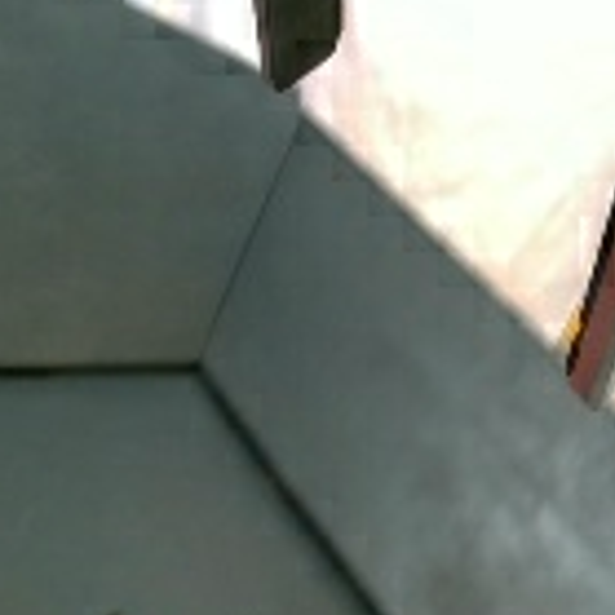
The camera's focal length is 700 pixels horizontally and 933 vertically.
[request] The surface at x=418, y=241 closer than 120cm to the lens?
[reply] yes
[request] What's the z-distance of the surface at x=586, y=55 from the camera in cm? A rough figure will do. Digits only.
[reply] 58
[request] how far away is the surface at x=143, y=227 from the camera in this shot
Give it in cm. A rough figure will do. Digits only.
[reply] 52
